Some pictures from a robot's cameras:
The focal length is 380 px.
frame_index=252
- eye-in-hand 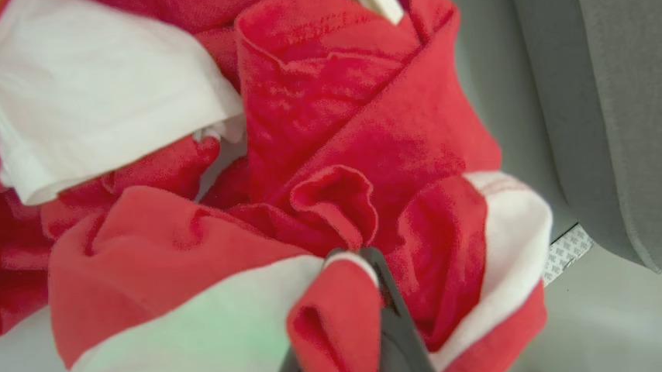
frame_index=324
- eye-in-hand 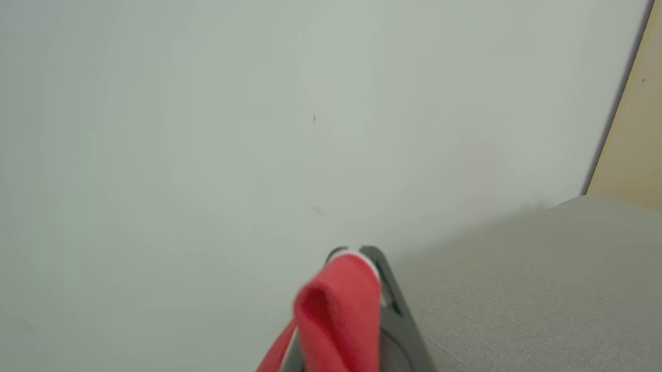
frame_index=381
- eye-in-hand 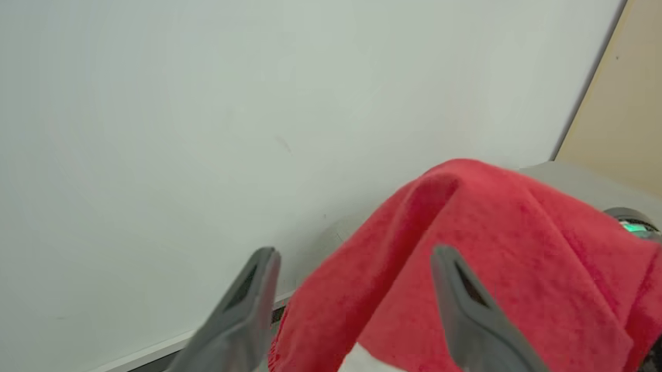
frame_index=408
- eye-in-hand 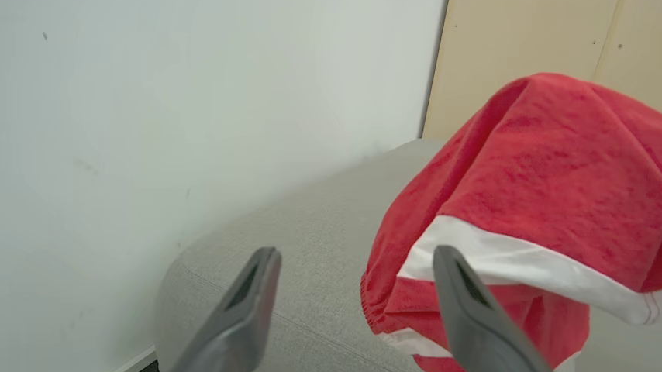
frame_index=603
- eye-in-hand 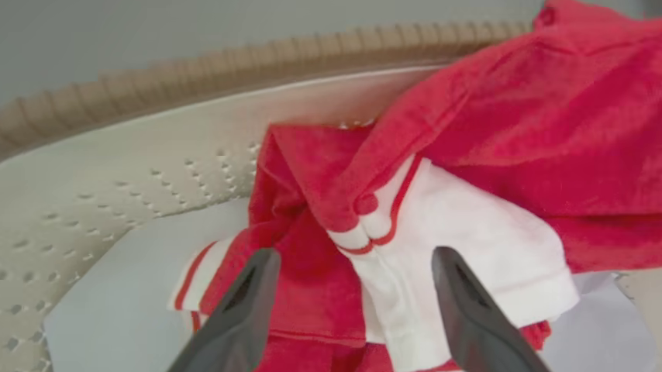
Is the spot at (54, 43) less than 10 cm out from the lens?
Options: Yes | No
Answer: No
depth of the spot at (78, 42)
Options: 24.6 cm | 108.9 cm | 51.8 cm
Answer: 24.6 cm
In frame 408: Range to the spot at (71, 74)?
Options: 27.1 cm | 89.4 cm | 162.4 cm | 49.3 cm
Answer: 49.3 cm
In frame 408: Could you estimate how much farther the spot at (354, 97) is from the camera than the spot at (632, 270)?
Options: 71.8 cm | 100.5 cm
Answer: 100.5 cm
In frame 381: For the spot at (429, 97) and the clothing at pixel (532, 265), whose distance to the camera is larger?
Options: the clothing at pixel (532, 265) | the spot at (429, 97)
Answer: the spot at (429, 97)
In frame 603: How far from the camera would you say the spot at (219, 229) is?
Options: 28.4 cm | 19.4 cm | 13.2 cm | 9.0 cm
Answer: 19.4 cm
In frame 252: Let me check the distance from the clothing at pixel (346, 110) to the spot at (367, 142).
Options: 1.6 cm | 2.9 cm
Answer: 1.6 cm
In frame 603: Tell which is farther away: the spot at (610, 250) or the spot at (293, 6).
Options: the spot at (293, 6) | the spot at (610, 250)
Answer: the spot at (293, 6)
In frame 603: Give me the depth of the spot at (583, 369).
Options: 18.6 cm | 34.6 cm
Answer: 18.6 cm
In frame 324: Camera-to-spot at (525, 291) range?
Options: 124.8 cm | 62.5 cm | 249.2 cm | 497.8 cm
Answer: 62.5 cm
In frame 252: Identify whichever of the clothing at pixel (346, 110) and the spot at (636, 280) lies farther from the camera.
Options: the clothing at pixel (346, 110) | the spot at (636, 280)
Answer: the spot at (636, 280)
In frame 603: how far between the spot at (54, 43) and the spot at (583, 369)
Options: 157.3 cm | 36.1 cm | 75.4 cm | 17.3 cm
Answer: 36.1 cm
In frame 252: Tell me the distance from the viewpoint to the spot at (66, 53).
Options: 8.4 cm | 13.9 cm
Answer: 13.9 cm
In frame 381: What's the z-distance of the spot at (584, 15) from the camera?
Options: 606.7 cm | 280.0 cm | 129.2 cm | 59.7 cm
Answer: 129.2 cm
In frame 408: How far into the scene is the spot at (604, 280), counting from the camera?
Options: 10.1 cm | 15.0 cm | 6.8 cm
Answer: 15.0 cm
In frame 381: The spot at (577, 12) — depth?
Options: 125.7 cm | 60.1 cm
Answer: 125.7 cm
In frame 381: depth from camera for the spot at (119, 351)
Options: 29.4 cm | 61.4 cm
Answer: 61.4 cm
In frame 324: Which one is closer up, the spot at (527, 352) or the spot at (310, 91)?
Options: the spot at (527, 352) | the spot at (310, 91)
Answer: the spot at (527, 352)
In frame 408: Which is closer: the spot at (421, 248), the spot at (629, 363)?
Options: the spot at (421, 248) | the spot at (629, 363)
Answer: the spot at (421, 248)
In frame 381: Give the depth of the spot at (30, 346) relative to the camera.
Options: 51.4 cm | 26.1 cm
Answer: 51.4 cm
